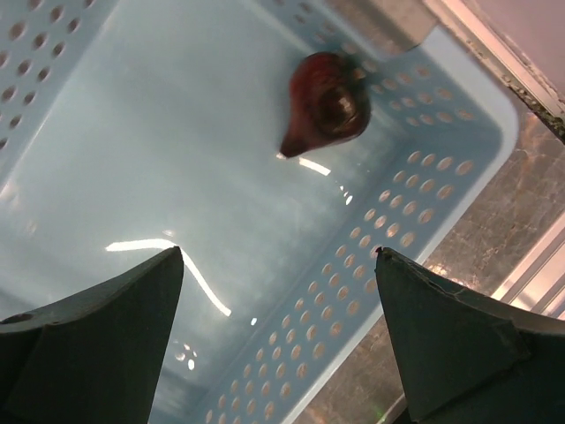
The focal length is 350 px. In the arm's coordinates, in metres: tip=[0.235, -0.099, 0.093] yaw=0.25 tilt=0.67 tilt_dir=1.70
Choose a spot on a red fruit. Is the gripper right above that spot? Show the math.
Red fruit: at (330, 106)
Going straight down, the gripper lands at: (267, 211)
Error right in the image: about 0.031 m
Error up in the image: about 0.064 m
Image right, in the arm's axes = (cos(yaw), sin(yaw)) = (cos(0.25), sin(0.25)) = (0.969, 0.247)
Image up, in the arm's axes = (-sin(yaw), cos(yaw)) = (-0.247, 0.969)
Move = error right * image right + error up * image up = 0.031 * (0.969, 0.247) + 0.064 * (-0.247, 0.969) = (0.014, 0.070) m
Target = tip + move = (0.235, -0.099) + (0.014, 0.070) = (0.249, -0.029) m
Distance to move = sqrt(0.014^2 + 0.070^2) = 0.071 m
Lined up (within 0.02 m)? 0.071 >= 0.02, so no
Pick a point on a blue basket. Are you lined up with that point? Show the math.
Blue basket: at (144, 108)
Going straight down, the gripper lands at: (267, 211)
Error right in the image: about -0.073 m
Error up in the image: about 0.065 m
Image right, in the arm's axes = (cos(yaw), sin(yaw)) = (cos(0.25), sin(0.25)) = (0.969, 0.247)
Image up, in the arm's axes = (-sin(yaw), cos(yaw)) = (-0.247, 0.969)
Move = error right * image right + error up * image up = -0.073 * (0.969, 0.247) + 0.065 * (-0.247, 0.969) = (-0.087, 0.045) m
Target = tip + move = (0.235, -0.099) + (-0.087, 0.045) = (0.148, -0.054) m
Distance to move = sqrt((-0.087)^2 + 0.045^2) = 0.098 m
Lined up (within 0.02 m)? 0.098 >= 0.02, so no
